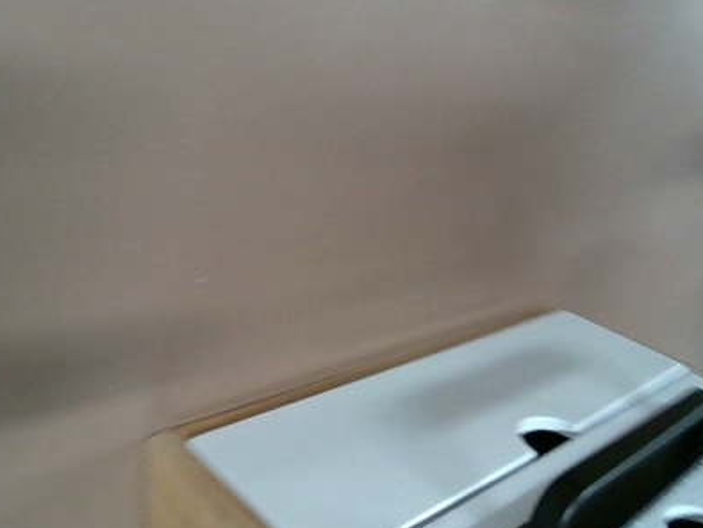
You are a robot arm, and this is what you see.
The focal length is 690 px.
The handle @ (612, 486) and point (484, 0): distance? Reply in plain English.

The straight-line distance between the handle @ (612, 486) and point (484, 0) is 248mm.

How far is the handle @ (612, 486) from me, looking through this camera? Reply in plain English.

Along the camera's viewing axis, the handle @ (612, 486) is 283mm out.

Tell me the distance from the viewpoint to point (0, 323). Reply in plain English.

From the viewpoint of this photo, point (0, 323) is 253mm away.

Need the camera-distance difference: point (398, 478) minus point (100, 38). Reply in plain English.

From the camera, point (398, 478) is more distant than point (100, 38) by 72mm.

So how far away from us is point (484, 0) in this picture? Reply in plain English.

In this image, the depth of point (484, 0) is roughly 368mm.

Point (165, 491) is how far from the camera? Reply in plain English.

Point (165, 491) has a depth from the camera of 312mm.

